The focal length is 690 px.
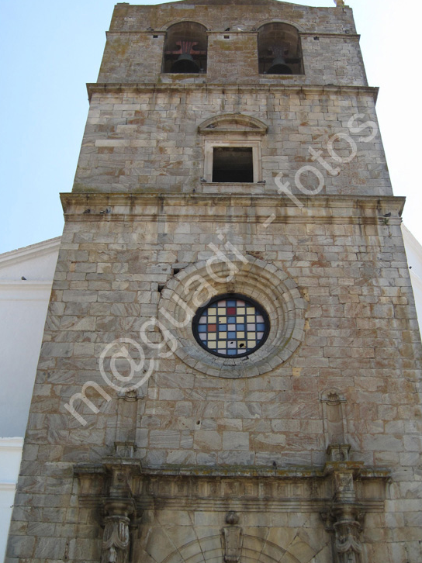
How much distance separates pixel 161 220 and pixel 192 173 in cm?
154

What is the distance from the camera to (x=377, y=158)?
14.1 m

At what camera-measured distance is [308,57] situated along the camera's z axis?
16.7 meters

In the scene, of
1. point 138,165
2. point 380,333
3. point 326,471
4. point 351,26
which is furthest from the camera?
point 351,26

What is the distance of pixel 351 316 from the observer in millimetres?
11643

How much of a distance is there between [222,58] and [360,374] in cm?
920

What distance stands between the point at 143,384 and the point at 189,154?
17.8 feet

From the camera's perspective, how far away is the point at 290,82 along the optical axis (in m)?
16.0

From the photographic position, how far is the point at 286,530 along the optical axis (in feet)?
31.4

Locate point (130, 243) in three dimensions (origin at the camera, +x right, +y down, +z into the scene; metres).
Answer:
(-1.48, -0.71, 12.64)

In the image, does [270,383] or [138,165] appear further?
[138,165]

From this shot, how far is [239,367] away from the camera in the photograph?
11220 millimetres

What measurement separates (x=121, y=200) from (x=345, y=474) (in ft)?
21.7

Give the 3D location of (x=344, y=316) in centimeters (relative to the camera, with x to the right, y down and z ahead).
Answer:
(228, 60, 1164)

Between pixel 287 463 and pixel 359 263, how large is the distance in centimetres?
407

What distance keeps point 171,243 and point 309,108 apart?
495cm

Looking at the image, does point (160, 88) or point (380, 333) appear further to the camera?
point (160, 88)

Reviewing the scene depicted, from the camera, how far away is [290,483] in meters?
9.84

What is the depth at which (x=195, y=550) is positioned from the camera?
9.47m

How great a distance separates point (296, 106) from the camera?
1516 cm

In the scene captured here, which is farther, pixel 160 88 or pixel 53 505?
pixel 160 88

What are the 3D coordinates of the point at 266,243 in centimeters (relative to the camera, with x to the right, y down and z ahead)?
(102, -71, 1263)

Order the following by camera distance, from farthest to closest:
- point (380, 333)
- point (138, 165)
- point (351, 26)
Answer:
point (351, 26), point (138, 165), point (380, 333)
